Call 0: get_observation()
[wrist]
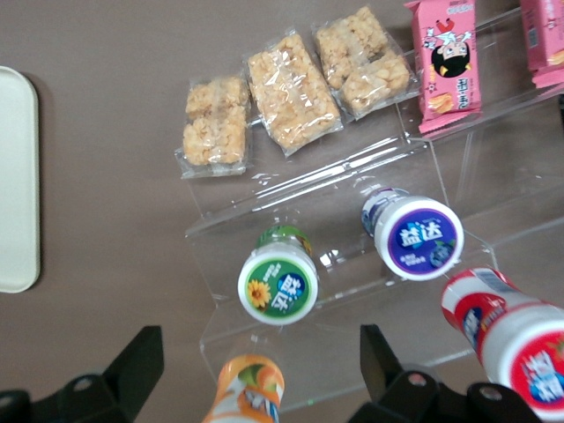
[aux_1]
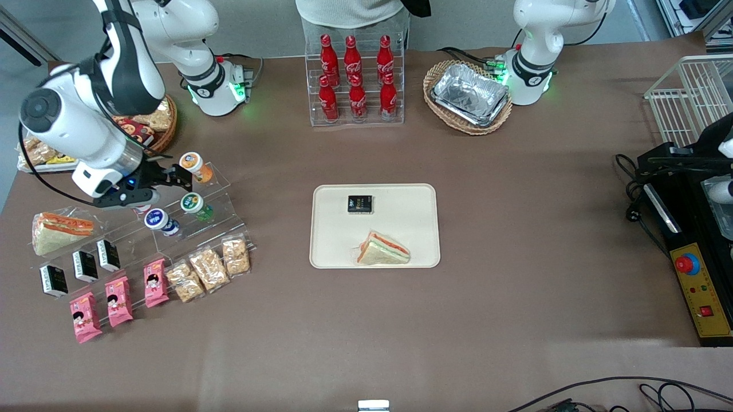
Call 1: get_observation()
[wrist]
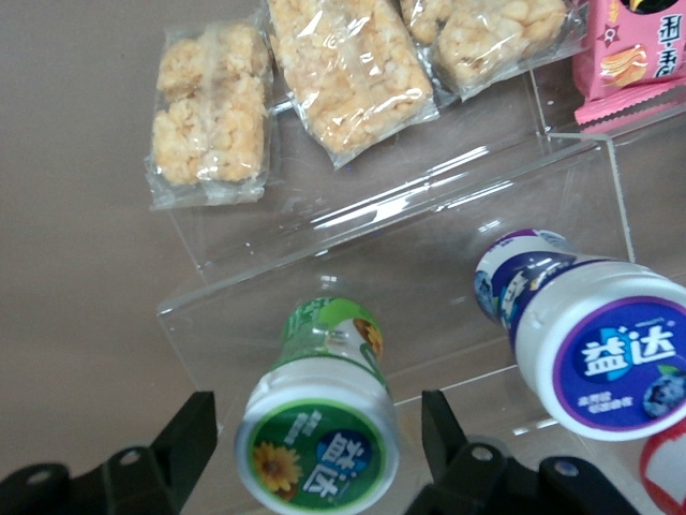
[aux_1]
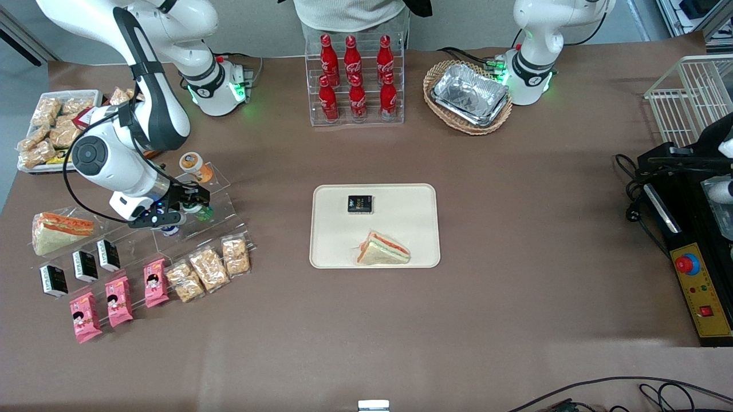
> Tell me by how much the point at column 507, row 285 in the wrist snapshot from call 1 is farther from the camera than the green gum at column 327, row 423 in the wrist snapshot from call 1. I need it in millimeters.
by 33 millimeters
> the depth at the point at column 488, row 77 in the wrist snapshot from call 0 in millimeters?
Depth: 358 millimeters.
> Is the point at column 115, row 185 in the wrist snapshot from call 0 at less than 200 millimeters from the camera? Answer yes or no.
No
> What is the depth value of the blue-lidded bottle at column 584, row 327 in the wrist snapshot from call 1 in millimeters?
Estimated at 119 millimeters.
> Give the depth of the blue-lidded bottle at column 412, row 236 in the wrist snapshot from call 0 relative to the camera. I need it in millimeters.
Maybe 219 millimeters.
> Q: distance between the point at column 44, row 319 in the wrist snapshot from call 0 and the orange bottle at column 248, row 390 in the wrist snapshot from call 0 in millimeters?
Straight line: 356 millimeters.
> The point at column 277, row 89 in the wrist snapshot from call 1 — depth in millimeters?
248 millimeters or so.
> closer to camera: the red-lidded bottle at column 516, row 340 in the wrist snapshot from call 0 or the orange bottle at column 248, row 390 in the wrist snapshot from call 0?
The red-lidded bottle.
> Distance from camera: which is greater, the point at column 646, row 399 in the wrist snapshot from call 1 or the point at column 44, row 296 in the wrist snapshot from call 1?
My answer is the point at column 44, row 296 in the wrist snapshot from call 1.
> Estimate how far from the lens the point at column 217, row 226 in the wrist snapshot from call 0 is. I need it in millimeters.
Its depth is about 402 millimeters.
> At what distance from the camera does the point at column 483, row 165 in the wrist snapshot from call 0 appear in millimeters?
The point at column 483, row 165 in the wrist snapshot from call 0 sits about 375 millimeters away.
